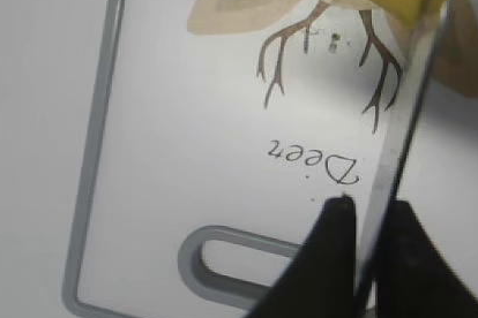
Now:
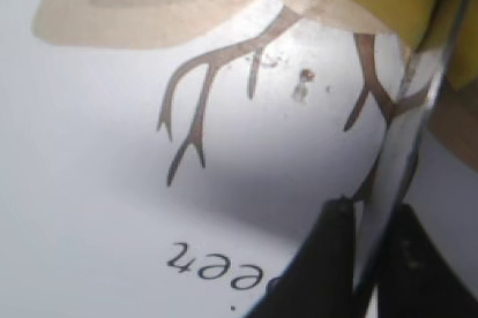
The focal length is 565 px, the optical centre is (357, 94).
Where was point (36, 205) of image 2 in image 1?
[194, 126]
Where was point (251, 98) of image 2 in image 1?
[306, 53]
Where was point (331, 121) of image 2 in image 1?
[352, 61]
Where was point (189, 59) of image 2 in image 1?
[271, 35]
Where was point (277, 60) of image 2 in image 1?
[318, 30]
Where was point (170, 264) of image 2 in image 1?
[269, 153]
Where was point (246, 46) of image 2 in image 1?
[301, 24]
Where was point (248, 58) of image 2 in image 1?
[303, 30]
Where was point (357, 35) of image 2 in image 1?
[361, 11]
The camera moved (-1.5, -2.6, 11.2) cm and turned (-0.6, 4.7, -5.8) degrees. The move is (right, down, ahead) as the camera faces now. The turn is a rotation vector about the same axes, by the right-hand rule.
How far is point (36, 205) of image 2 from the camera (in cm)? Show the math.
In image 1: (194, 126)
Lens distortion: small
Without the rotation = (194, 126) rotated by (0.6, -4.7, 5.8) degrees = (140, 101)
Shift in x = 140 − 36 = 104 px
Pixels from centre = 140 − 357 = -217 px
Depth = (focal length × move right − pixels from centre × move ahead) ÷ shift = (565 × (-1.5) − (-217) × 11.2) ÷ 104 = (-847.5 − (-2430.4)) ÷ 104 = 1582.9 ÷ 104 = 15.2 cm
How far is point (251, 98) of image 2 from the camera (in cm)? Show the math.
In image 1: (306, 53)
Lens distortion: small
Without the rotation = (306, 53) rotated by (0.6, -4.7, 5.8) degrees = (264, 39)
Shift in y = 39 − 98 = -59 px
Pixels from centre = 39 − 94 = -55 px
Depth = (focal length × move down − pixels from centre × move ahead) ÷ shift = (565 × (-2.6) − (-55) × 11.2) ÷ (-59) = (-1469 − (-616)) ÷ (-59) = -853 ÷ (-59) = 14.5 cm
